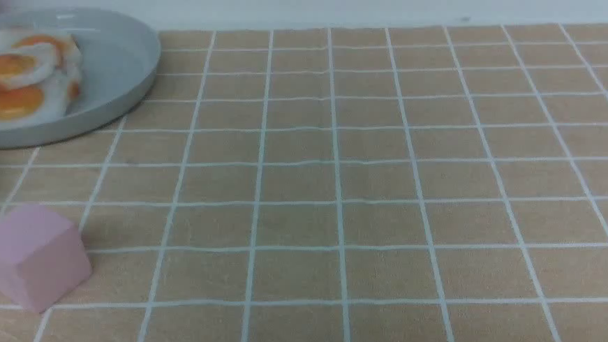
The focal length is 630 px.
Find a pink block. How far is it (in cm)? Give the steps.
Location: (31, 254)
Edge pixels: (5, 214), (63, 295)
Span in the image = sqrt((63 - 5)^2 + (295 - 214)^2) = 100 px
Real span ≈ 4.8 cm
Depth = focal length * real span / span in the image = 630 * 4.8 / 100 = 30.2 cm
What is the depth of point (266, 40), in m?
0.528
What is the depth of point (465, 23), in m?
0.538
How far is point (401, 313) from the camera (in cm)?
30.5
